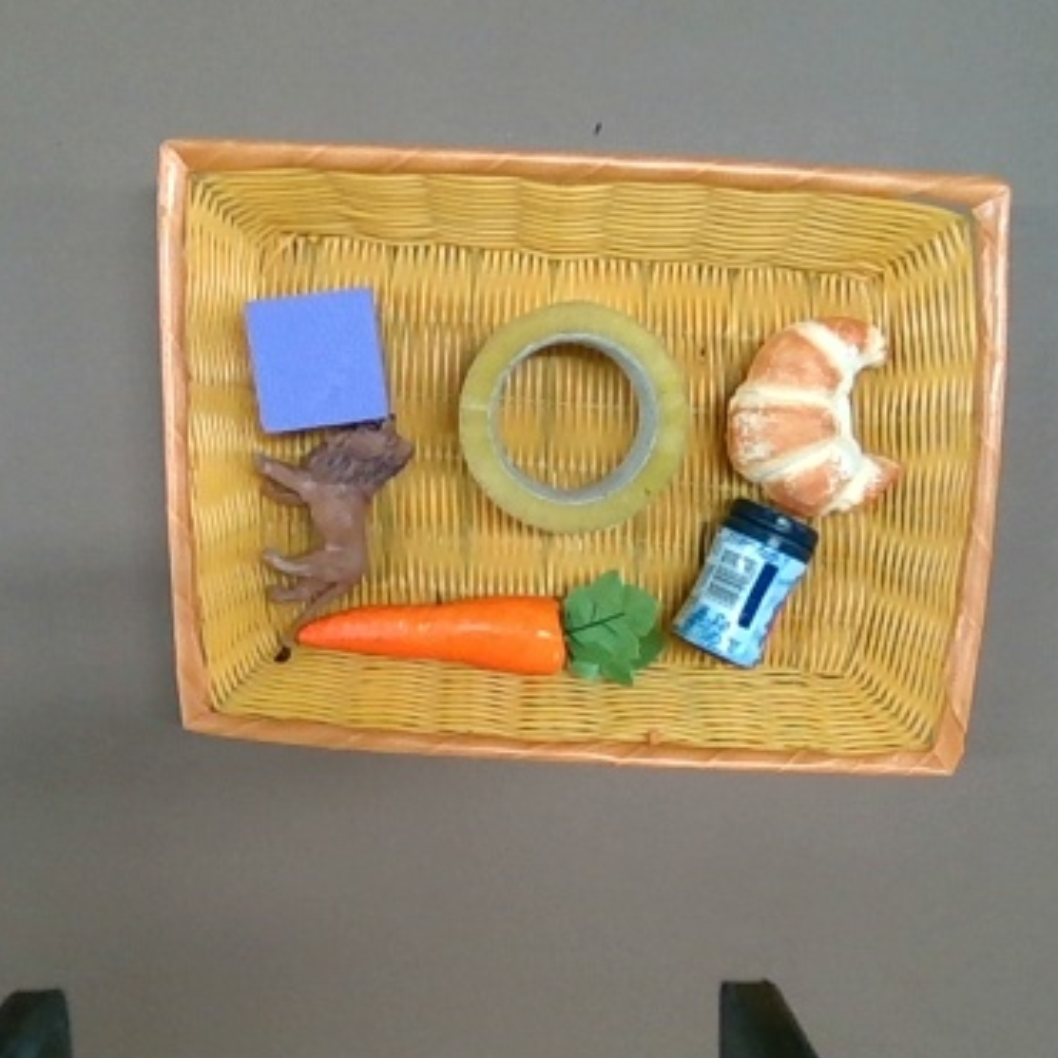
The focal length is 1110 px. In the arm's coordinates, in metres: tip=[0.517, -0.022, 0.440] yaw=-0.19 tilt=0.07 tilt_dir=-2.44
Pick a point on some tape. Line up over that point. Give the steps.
Tape: pixel (486, 423)
Going straight down, the gripper lands at: (477, 574)
Gap right in the picture ≈ 0.007 m
Gap up in the picture ≈ 0.082 m
Picture right, in the arm's axes = (cos(yaw), sin(yaw)) = (cos(-0.19), sin(-0.19)) = (0.982, -0.189)
Picture up, in the arm's axes = (-sin(yaw), cos(yaw)) = (0.189, 0.982)
Move = gap right × picture right + gap up × picture up = 0.007 × (0.982, -0.189) + 0.082 × (0.189, 0.982) = (0.022, 0.079) m
Goal = tip + move = (0.517, -0.022) + (0.022, 0.079) = (0.539, 0.057) m
Distance to move = √(0.022² + 0.079²) = 0.082 m
Lined up to begin with (within 0.02 m)? 0.082 ≥ 0.02, so no
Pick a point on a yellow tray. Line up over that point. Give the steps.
Yellow tray: pixel (580, 166)
Going straight down, the gripper lands at: (477, 574)
Gap right in the picture ≈ 0.051 m
Gap up in the picture ≈ 0.197 m
Picture right, in the arm's axes = (cos(yaw), sin(yaw)) = (cos(-0.19), sin(-0.19)) = (0.982, -0.189)
Picture up, in the arm's axes = (-sin(yaw), cos(yaw)) = (0.189, 0.982)
Move = gap right × picture right + gap up × picture up = 0.051 × (0.982, -0.189) + 0.197 × (0.189, 0.982) = (0.087, 0.184) m
Goal = tip + move = (0.517, -0.022) + (0.087, 0.184) = (0.604, 0.162) m
Distance to move = √(0.087² + 0.184²) = 0.204 m
Lined up to begin with (within 0.02 m)? 0.204 ≥ 0.02, so no
